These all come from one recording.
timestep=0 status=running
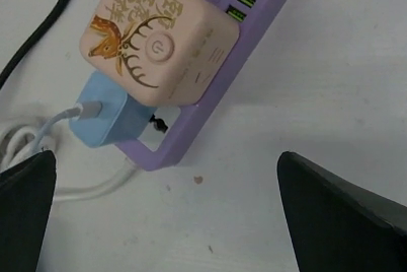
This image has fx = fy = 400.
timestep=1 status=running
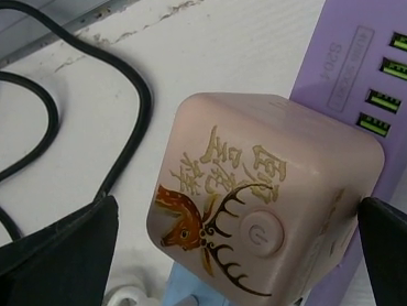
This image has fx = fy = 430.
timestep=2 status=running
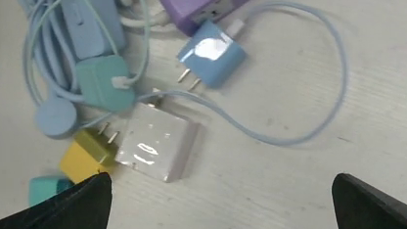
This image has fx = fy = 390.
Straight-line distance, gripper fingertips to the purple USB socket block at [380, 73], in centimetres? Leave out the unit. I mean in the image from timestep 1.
7.2
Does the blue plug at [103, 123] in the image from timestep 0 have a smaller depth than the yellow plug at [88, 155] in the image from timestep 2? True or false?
True.
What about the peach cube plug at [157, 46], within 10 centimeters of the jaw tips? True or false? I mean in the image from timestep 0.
True.
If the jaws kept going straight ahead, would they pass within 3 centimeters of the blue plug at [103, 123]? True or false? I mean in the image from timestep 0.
False.
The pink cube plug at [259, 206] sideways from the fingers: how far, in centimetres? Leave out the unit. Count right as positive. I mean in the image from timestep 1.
+0.6
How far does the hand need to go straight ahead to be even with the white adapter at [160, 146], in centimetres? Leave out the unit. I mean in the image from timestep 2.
11.8
